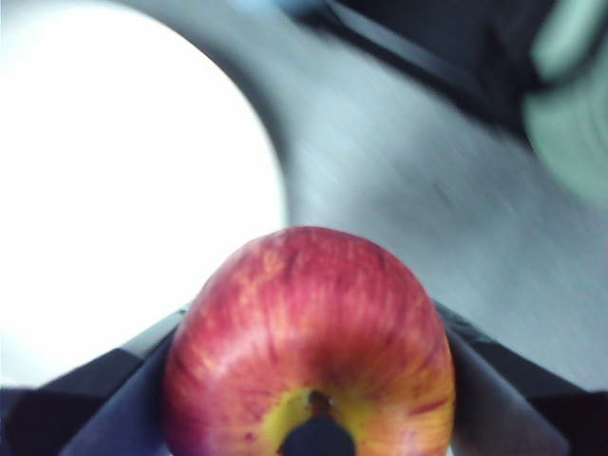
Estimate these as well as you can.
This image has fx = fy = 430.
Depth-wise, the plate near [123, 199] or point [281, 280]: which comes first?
point [281, 280]

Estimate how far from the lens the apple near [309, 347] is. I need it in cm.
8.1

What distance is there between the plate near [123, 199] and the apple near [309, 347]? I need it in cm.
19.2

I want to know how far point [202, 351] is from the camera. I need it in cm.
8.4

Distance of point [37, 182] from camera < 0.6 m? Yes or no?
yes

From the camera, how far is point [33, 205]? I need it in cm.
23.7

